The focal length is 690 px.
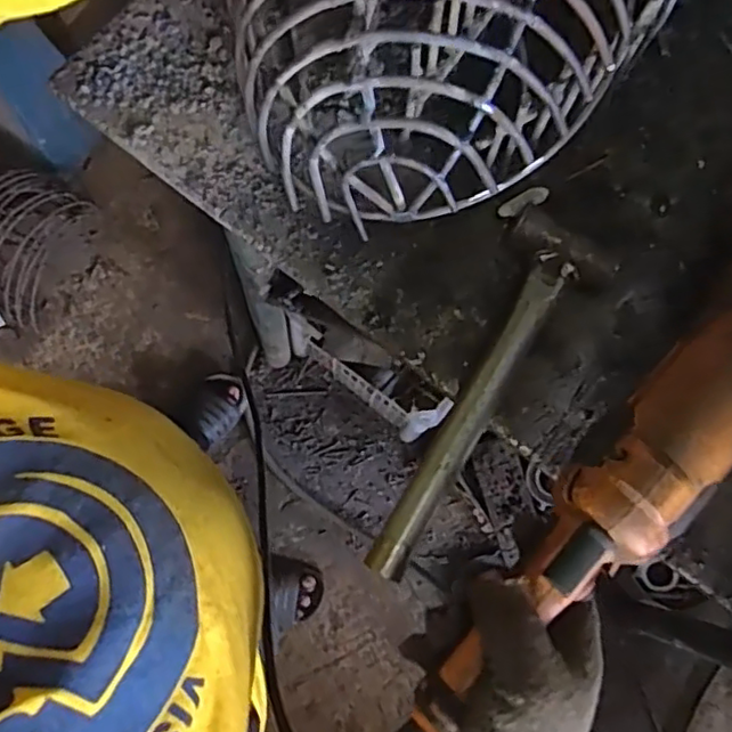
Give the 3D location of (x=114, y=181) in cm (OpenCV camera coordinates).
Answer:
(-50.6, -37.0, 139.6)

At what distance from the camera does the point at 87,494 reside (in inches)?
11.19

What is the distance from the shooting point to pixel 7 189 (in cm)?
124.5

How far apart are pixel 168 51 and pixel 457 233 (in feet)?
0.738

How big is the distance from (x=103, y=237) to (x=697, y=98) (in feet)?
3.784

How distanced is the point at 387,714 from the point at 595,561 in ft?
3.110

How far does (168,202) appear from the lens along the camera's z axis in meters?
1.372

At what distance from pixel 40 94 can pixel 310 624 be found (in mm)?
1082

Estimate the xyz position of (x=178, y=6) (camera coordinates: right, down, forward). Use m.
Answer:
(-0.126, -0.241, 0.465)

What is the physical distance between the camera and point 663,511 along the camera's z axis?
0.341m

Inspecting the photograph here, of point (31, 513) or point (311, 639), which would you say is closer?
point (31, 513)

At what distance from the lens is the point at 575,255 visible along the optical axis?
431 mm

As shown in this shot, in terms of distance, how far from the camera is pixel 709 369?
1.185 ft

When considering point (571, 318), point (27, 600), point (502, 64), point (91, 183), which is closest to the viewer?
point (27, 600)

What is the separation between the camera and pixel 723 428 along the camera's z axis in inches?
13.81

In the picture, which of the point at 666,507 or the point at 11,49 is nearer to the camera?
the point at 666,507

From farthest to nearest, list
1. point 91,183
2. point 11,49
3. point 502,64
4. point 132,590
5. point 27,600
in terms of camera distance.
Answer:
point 91,183 > point 11,49 > point 502,64 > point 132,590 > point 27,600

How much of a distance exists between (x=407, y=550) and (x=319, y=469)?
0.912 m

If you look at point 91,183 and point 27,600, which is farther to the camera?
point 91,183

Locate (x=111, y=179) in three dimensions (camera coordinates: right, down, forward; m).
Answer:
(-0.513, -0.375, 1.398)

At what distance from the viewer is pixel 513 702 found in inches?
12.27

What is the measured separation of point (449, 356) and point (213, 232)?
1005mm

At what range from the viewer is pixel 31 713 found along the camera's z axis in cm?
22.5
